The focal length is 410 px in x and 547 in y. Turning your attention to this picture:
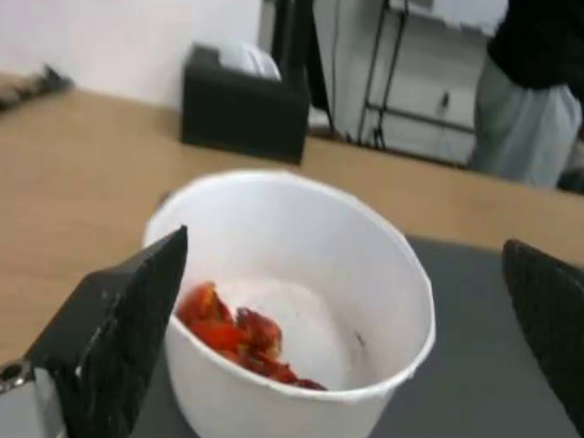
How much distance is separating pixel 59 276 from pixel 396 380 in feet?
1.061

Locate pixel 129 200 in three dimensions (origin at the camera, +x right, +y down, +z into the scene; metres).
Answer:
(-0.196, -0.016, 0.504)

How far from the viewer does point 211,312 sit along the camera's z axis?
357 mm

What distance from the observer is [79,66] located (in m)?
0.703

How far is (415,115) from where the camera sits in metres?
2.905

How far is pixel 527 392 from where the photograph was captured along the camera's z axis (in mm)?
386

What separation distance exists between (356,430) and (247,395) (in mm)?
81

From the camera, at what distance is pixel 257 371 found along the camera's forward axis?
32.3 cm

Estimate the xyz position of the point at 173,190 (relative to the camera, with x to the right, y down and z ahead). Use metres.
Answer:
(-0.154, -0.028, 0.542)

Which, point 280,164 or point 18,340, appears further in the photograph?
point 280,164

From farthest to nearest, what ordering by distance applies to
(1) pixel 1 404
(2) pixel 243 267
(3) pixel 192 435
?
(2) pixel 243 267
(3) pixel 192 435
(1) pixel 1 404

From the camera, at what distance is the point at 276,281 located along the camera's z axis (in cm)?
42.7

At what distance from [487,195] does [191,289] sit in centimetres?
59.4

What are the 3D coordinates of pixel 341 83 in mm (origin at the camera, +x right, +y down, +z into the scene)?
(342, -696, 2833)

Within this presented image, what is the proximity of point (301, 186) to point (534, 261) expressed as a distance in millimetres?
308

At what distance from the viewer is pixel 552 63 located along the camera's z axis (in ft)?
3.522

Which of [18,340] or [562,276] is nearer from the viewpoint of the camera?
[562,276]

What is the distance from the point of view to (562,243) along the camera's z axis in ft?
2.162

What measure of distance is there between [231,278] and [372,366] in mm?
151

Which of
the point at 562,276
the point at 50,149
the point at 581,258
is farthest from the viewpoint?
the point at 581,258

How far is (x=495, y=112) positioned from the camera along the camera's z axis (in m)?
1.178

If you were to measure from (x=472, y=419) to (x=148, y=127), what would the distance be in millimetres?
555

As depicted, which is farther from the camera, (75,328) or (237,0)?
(237,0)
